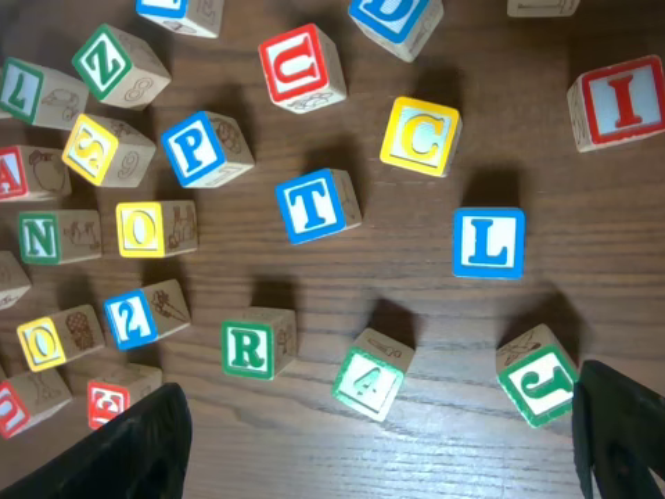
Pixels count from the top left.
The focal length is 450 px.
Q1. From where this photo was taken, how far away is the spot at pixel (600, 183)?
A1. 7.9 inches

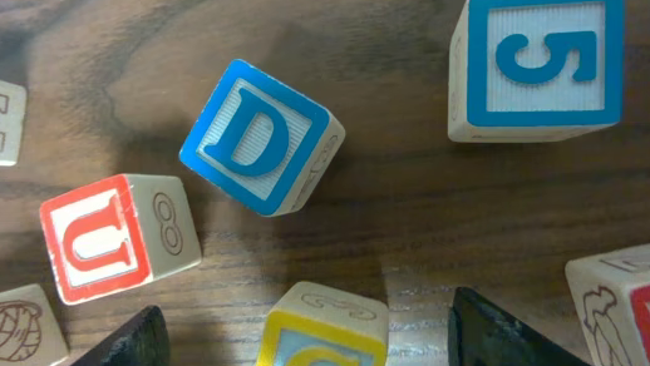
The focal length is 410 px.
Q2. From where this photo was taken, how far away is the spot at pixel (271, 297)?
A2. 5.1 inches

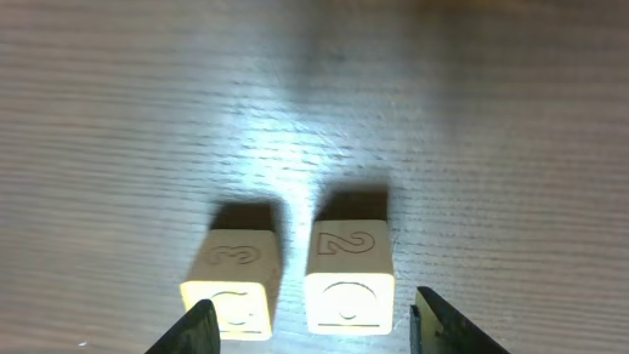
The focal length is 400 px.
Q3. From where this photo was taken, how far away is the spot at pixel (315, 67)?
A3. 4.9 inches

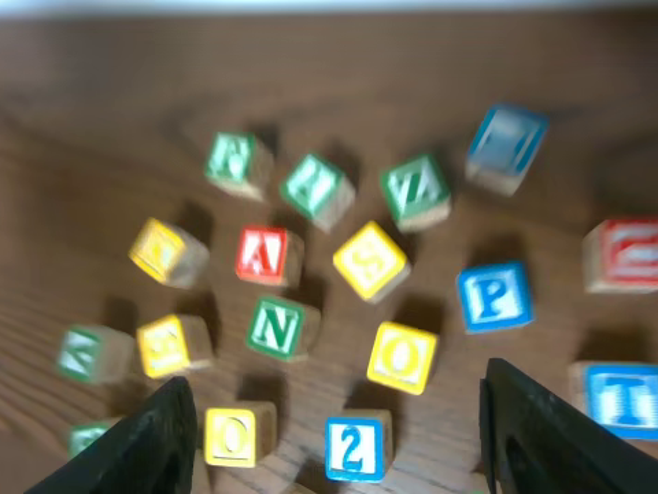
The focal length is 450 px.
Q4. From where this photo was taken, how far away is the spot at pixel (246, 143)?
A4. 11.0 inches

